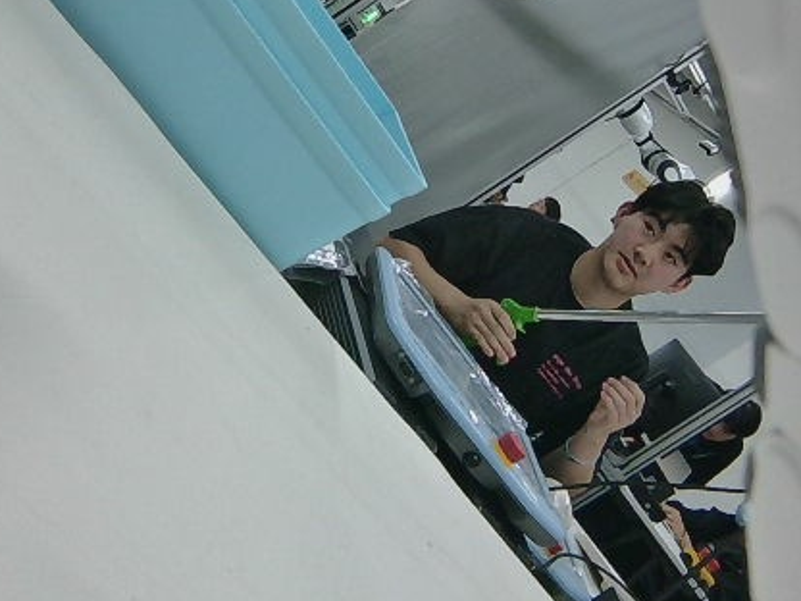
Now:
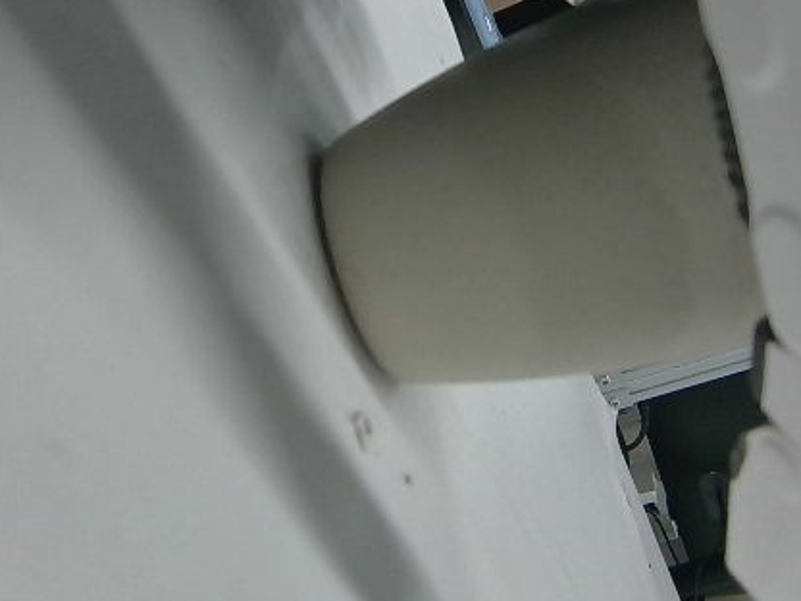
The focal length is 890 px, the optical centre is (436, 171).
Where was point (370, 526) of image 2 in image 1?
out of view
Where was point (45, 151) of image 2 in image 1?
out of view
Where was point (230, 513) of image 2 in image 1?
out of view
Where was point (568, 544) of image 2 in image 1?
out of view
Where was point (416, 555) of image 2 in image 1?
out of view
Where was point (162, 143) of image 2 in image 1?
out of view
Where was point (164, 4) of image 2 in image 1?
out of view
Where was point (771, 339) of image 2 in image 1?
on the gripper
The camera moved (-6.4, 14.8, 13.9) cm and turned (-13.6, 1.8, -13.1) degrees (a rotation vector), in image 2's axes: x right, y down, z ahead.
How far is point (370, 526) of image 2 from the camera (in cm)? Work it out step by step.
In image 1: out of view, so can't triangulate
Estimated depth ≈ 14.8 cm
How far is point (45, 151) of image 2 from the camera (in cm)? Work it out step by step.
In image 1: out of view, so can't triangulate
Estimated depth ≈ 9.2 cm
